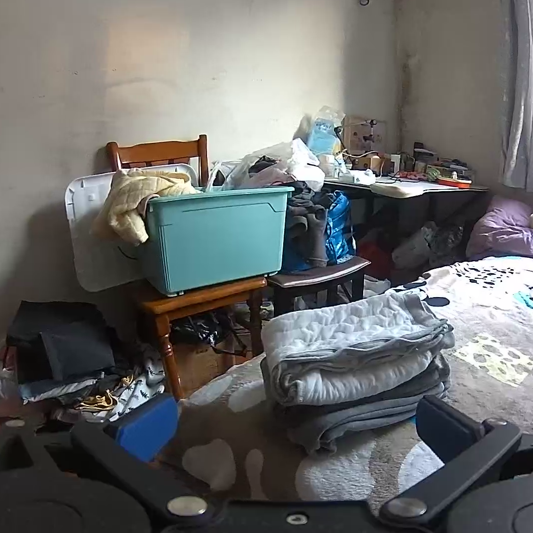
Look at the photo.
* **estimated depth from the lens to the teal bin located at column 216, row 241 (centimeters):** 103.9
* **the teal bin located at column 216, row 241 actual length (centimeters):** 45.2
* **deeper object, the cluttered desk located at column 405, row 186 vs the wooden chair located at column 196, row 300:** cluttered desk
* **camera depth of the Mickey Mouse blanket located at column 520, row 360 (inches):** 23.2
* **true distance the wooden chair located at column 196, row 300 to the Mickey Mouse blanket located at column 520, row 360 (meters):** 0.856
